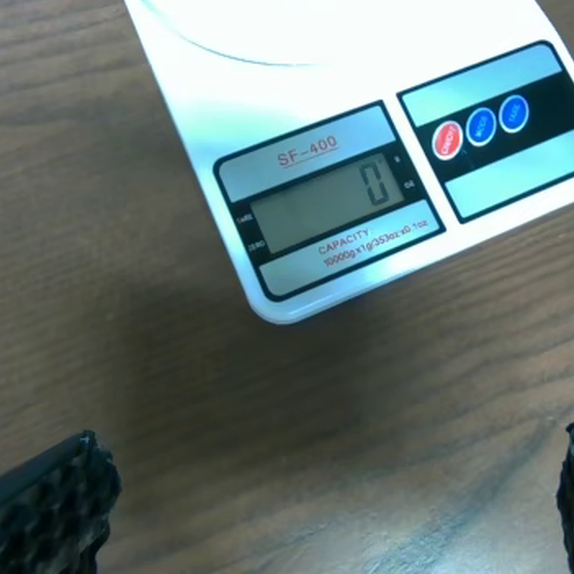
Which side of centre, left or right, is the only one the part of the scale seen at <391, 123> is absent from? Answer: left
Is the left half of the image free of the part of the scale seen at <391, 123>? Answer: yes
